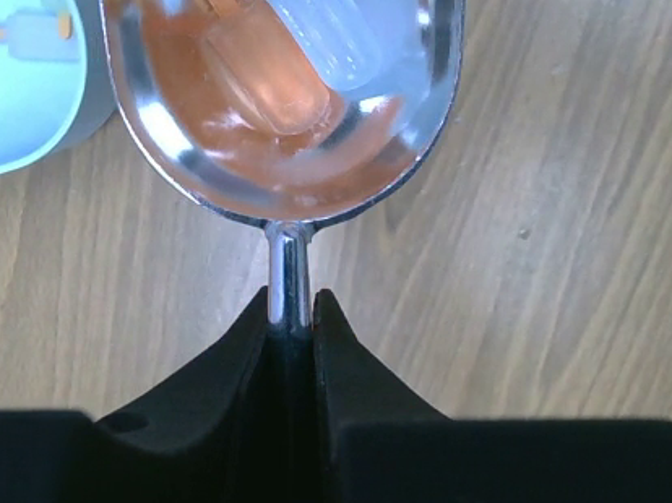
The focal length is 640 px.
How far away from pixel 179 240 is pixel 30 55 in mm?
85

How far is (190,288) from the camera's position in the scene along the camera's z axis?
9.83 inches

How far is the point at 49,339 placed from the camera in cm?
26.3

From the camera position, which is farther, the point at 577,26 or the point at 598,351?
the point at 598,351

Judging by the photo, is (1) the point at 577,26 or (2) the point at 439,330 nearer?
(1) the point at 577,26

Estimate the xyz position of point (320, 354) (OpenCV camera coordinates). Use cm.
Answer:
(-0.3, 1.6, 10.2)

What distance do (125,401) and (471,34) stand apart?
200 millimetres

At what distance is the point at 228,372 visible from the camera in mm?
95

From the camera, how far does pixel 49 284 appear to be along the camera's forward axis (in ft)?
0.835

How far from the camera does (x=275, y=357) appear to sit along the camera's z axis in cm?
10.5

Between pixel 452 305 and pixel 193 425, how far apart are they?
18.0cm

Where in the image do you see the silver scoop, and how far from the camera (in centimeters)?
(288,203), 10.7 centimeters

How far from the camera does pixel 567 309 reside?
240 mm

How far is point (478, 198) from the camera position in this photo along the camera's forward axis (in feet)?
0.752

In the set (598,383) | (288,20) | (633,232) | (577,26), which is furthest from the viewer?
(598,383)

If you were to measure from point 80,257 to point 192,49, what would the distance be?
170 mm

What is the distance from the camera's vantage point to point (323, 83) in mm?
104

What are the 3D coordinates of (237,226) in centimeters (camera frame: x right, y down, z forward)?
(-3.7, -1.0, 24.0)
